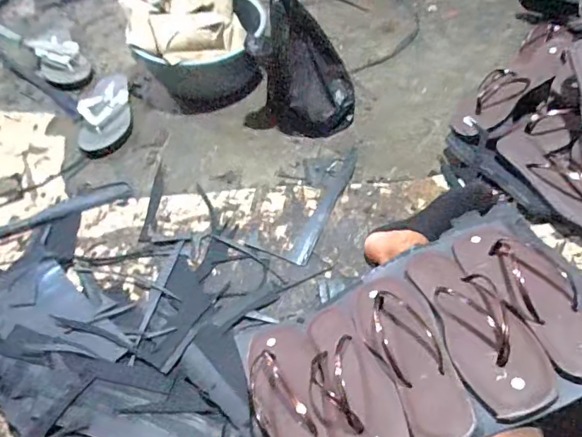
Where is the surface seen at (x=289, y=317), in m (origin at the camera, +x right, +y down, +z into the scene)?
(-0.002, 0.153, 0.689)

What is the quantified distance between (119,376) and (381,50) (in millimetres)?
920

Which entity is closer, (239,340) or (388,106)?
(239,340)

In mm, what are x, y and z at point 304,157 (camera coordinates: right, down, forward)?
(30, -122, 917)

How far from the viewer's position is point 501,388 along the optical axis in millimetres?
451

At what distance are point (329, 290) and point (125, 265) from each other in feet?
1.163

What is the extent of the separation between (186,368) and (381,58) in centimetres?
84.0

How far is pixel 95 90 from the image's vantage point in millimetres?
1036

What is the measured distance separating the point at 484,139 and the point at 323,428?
0.588 metres

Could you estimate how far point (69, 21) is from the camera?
3.971 ft

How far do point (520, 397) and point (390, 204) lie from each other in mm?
437

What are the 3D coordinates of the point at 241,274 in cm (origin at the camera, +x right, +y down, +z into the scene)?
(-8.2, 9.6, 75.6)

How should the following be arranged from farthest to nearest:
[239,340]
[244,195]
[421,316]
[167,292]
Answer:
[244,195]
[167,292]
[239,340]
[421,316]

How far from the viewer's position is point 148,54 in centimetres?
95.6

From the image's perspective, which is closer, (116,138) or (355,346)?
(355,346)

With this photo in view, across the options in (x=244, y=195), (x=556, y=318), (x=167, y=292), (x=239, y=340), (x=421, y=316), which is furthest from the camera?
(x=244, y=195)

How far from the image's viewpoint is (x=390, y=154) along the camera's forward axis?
0.910m

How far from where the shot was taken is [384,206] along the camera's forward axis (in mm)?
817

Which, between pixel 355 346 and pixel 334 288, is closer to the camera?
pixel 355 346

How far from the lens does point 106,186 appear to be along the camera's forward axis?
2.967 feet

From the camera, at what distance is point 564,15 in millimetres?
1045

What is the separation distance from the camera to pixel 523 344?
0.474 metres

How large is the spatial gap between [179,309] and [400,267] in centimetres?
34.9
